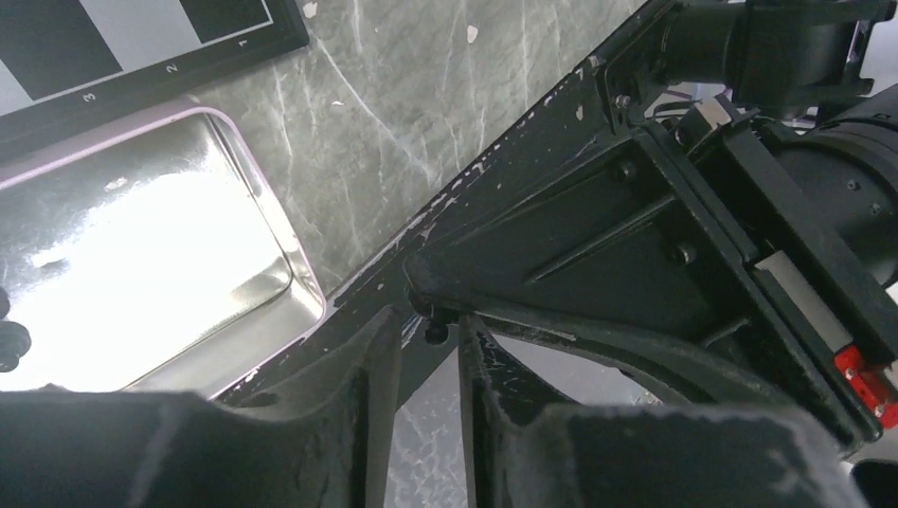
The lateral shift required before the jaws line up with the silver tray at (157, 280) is 136 mm to the left.
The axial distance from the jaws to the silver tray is 49 mm.
